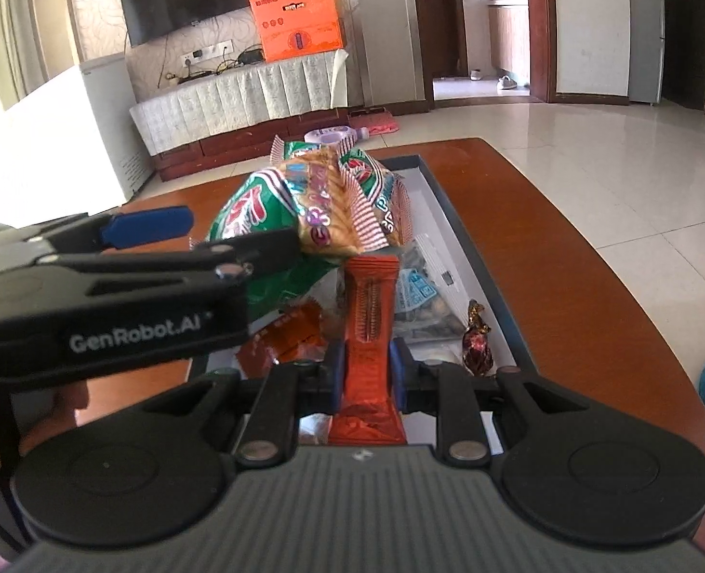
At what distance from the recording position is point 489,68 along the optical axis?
2.847m

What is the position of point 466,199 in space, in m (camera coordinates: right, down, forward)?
(0.114, -0.086, 0.335)

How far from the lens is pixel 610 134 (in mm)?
1521

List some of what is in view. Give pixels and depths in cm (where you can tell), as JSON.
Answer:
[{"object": "red bar", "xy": [371, 311], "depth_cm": 13.7}, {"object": "orange packet", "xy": [286, 335], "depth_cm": 20.5}, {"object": "tray", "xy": [474, 272], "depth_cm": 21.7}, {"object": "dark wrapped candy", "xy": [477, 340], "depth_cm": 18.3}, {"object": "desk", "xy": [576, 272], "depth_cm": 23.7}, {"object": "striped cracker bag", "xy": [339, 214]}]

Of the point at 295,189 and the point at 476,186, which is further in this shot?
the point at 476,186

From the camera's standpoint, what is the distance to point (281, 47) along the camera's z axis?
4.693 ft

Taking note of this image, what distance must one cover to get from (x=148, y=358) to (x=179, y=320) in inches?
0.53

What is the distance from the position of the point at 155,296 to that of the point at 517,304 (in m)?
0.221

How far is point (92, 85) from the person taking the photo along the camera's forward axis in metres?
1.229

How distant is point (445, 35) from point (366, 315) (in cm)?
355.9

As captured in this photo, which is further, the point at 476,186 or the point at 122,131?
the point at 122,131

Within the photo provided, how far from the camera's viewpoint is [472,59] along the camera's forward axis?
2789 millimetres

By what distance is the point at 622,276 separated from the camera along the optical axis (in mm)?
769

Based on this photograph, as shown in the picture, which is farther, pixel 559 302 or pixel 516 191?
pixel 516 191

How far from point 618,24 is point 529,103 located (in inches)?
44.18

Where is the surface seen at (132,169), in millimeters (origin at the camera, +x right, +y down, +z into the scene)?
(-1284, -647, 1696)

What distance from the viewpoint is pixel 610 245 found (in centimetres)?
86.3

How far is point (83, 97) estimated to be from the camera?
1.194 metres
